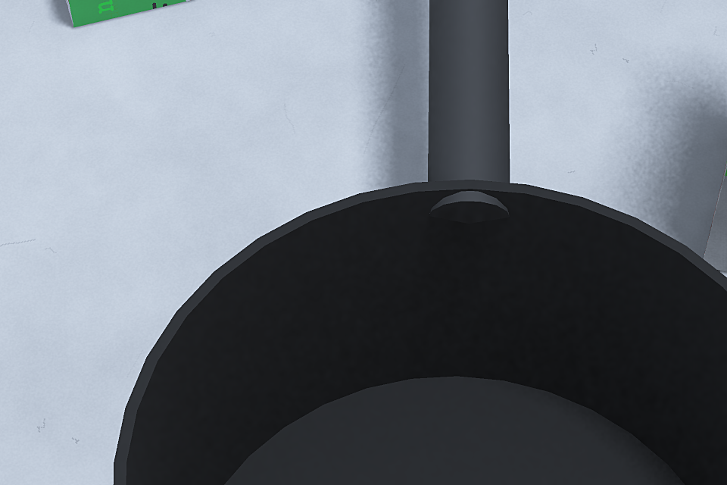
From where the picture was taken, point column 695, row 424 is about 51.5 cm away.
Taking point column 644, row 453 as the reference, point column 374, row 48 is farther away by 9.4 cm.
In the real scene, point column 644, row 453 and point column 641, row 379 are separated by 3.0 cm, point to point.
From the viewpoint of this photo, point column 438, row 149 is 49.5 cm away.
